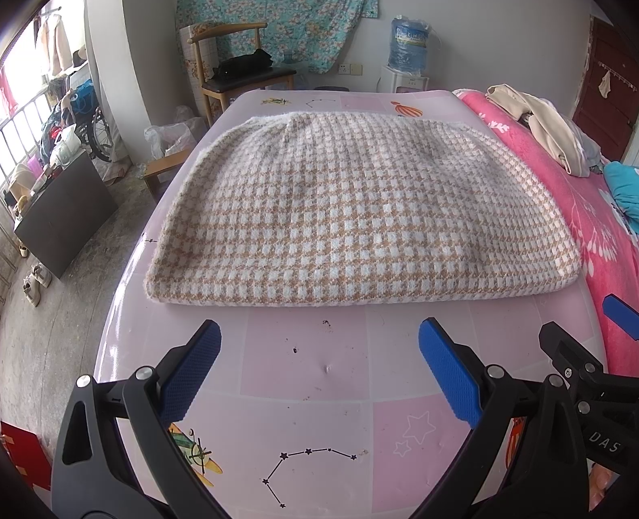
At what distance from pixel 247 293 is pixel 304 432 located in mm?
109

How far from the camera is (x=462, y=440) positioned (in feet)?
0.410

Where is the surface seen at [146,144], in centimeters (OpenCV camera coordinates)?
(-104.6, -68.5, 110.5)

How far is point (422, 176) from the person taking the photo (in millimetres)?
210

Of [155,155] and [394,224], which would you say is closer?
[394,224]

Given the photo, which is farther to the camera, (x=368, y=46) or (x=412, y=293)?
(x=368, y=46)

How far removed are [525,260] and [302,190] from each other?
9.28 inches

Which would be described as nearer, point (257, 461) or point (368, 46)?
point (257, 461)

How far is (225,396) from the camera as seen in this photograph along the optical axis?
0.153m

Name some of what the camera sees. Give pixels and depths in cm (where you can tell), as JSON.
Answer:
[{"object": "dark cabinet", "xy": [64, 214]}, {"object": "wooden chair", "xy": [244, 82], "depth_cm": 84.1}, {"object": "pink patterned table", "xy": [302, 379], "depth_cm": 16.2}, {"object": "fuzzy tan-and-white houndstooth garment", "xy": [359, 210], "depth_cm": 19.7}]

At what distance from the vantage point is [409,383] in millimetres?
157

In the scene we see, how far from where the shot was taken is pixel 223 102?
84.4 cm

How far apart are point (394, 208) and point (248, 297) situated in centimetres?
13.5

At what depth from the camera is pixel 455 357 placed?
0.074m

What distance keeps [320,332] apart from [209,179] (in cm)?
18.6

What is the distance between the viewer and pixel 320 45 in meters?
1.172

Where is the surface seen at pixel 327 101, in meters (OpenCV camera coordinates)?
(0.018, -0.339, 0.458)

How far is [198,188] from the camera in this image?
0.721 ft
